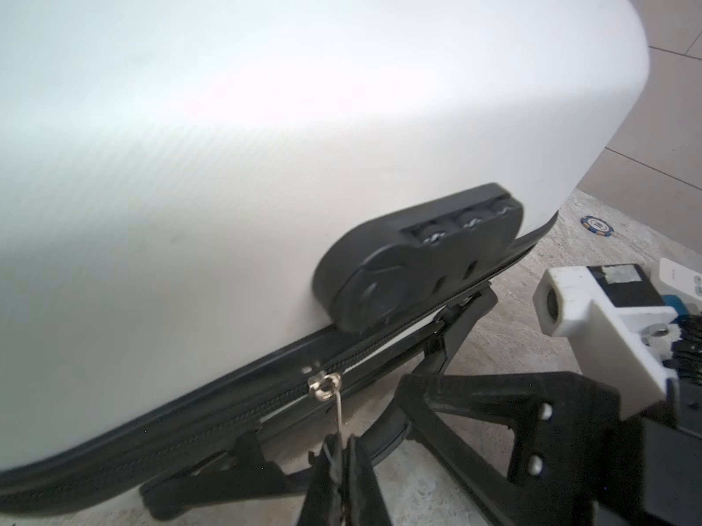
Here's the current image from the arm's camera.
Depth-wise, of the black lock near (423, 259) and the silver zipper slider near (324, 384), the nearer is the black lock.
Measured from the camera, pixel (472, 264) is 10.6 centimetres away.
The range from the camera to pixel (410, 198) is 8.4 centimetres.
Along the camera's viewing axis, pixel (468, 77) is 7.7 centimetres out.
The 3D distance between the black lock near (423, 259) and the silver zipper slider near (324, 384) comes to 5.6 centimetres.
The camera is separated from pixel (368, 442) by 14.2 centimetres.
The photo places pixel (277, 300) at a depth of 7.7 centimetres.
